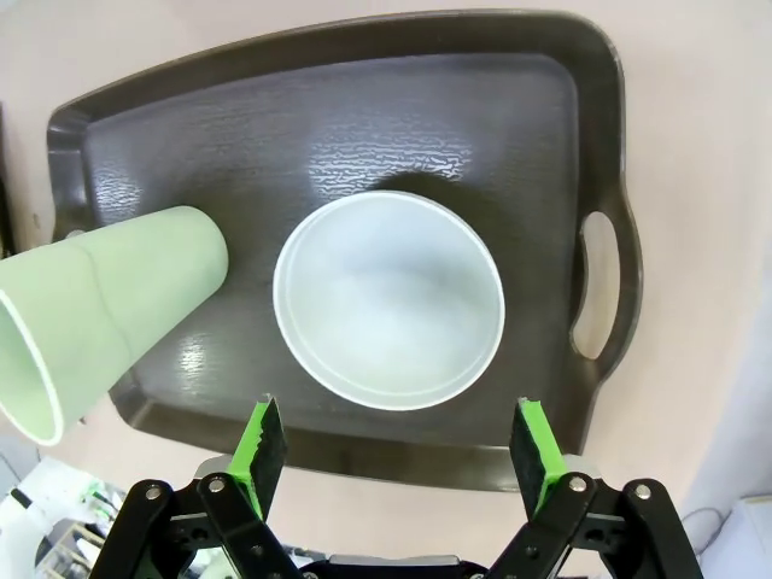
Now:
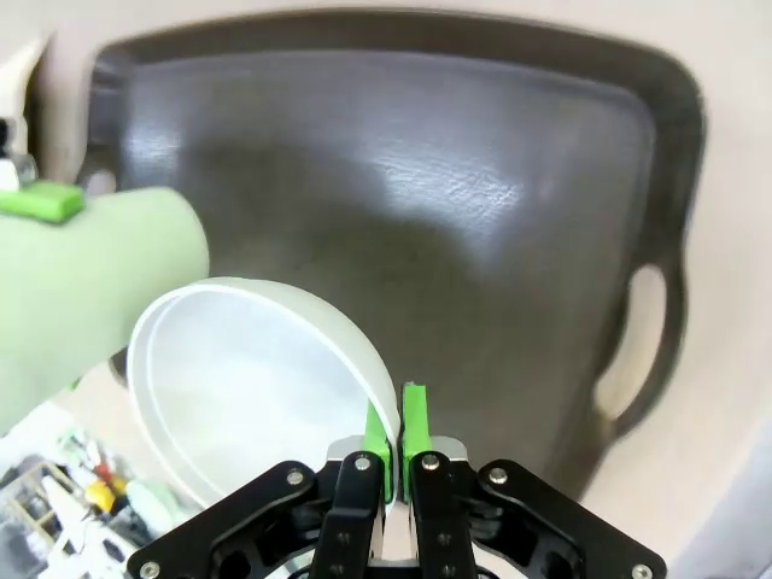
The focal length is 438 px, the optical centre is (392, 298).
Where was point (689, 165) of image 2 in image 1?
[612, 112]
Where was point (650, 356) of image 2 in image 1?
[618, 294]
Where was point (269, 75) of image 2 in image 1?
[214, 108]
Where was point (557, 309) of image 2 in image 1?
[520, 268]
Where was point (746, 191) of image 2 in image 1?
[675, 123]
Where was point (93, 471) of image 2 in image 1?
hidden
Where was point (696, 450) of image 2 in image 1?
[684, 374]
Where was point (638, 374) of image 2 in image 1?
[610, 313]
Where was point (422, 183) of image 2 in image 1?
[373, 179]
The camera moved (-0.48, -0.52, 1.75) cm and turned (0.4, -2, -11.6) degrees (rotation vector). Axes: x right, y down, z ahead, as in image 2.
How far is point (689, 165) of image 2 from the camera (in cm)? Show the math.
In image 1: (612, 112)
Lens distortion: too large to triangulate
Depth ≈ 15.6 cm
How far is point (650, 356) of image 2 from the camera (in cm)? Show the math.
In image 1: (618, 294)
Lens distortion: too large to triangulate
Depth ≈ 21.4 cm
